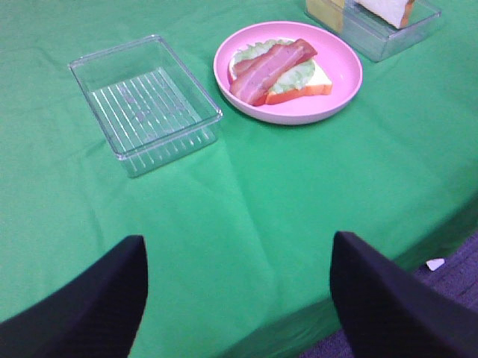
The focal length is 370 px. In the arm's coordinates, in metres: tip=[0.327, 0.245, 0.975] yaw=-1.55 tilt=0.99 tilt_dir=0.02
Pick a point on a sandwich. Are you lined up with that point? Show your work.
Sandwich: at (276, 71)
Where the gripper would land, going straight down: below the picture
Offset right in the picture ≈ 0.061 m
Offset up in the picture ≈ 0.361 m
Picture right, in the arm's axes = (cos(yaw), sin(yaw)) = (cos(-1.55), sin(-1.55)) = (0.021, -1.000)
Picture up, in the arm's axes = (-sin(yaw), cos(yaw)) = (1.000, 0.021)
Move = offset right * picture right + offset up * picture up = 0.061 * (0.021, -1.000) + 0.361 * (1.000, 0.021) = (0.362, -0.053) m
Target = tip + move = (0.327, 0.245) + (0.362, -0.053) = (0.689, 0.192) m
Length of the move = sqrt(0.362^2 + (-0.053)^2) = 0.366 m
Lined up (within 0.02 m)? 0.366 >= 0.02, so no
